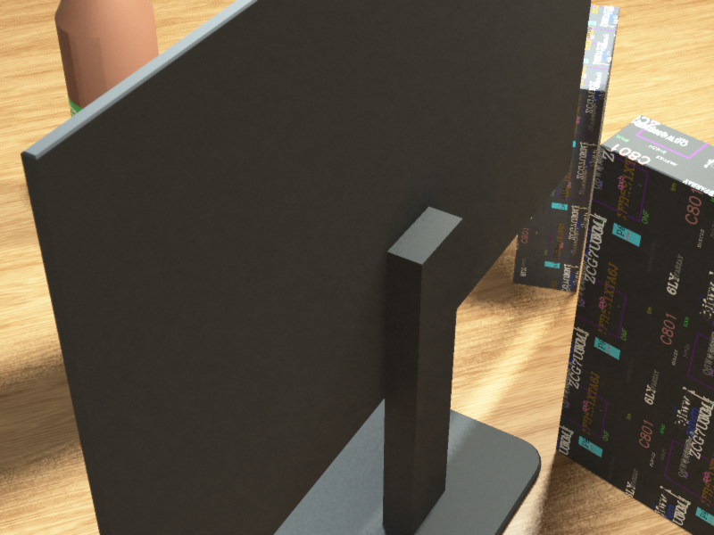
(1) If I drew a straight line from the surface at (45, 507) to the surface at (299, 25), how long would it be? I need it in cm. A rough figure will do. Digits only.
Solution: 54
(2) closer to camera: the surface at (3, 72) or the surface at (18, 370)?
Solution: surface at (18, 370)
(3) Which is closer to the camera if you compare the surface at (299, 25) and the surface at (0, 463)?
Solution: surface at (299, 25)
